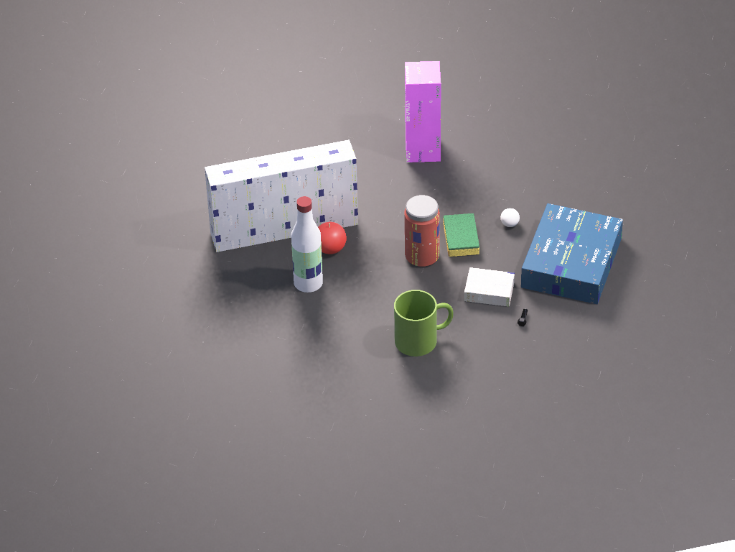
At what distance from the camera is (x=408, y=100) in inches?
210.38

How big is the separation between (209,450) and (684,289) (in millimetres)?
1045

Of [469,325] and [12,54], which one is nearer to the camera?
[469,325]

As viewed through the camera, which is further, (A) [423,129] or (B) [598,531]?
(A) [423,129]

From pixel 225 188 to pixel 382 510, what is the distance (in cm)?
79.1

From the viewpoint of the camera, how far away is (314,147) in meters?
5.231

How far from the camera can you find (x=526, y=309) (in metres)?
5.146

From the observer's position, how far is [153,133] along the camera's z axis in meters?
5.554

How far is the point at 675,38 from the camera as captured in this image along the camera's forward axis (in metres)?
5.742

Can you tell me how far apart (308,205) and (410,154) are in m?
0.468

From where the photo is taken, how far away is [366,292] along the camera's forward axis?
520.5 cm

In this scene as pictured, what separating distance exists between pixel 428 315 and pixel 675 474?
608 millimetres

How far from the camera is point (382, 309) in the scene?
517.0 cm

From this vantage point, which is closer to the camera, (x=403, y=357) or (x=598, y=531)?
(x=598, y=531)

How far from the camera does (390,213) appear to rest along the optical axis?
17.599ft

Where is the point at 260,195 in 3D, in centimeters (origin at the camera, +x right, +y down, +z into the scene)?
(-22.1, -16.6, 520.9)

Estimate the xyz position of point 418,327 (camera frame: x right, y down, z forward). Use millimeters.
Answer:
(100, 102, 5017)
